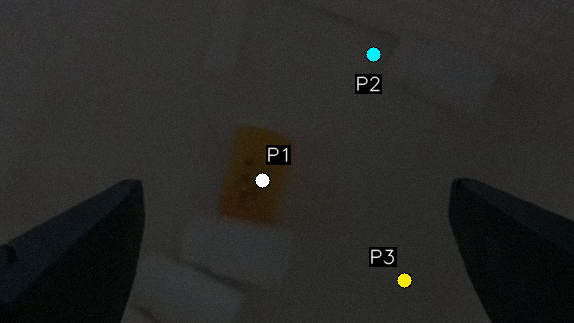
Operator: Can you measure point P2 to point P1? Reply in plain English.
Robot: distance from point P2 to point P1 is roughly 0.128 m
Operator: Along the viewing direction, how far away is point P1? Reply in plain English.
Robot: In camera coordinates, point P1 has a depth of 0.361 m.
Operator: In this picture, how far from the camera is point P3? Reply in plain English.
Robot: Looking through the camera, point P3 is about 0.338 m away.
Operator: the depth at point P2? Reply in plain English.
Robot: Seen from the camera, point P2 lies at a depth of 0.382 m.
